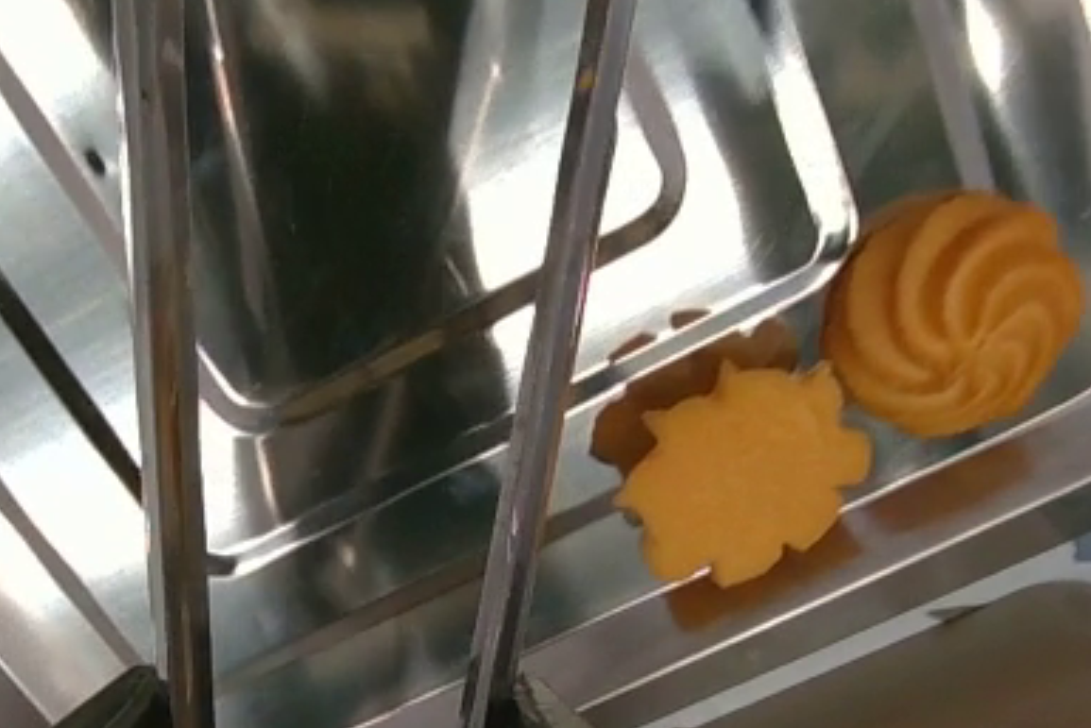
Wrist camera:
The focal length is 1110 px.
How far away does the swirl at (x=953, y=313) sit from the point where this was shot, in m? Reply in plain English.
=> The range from the camera to the swirl at (x=953, y=313) is 0.176 m.
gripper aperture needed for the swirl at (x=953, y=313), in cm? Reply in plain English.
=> The true width of the swirl at (x=953, y=313) is 4.0 cm.
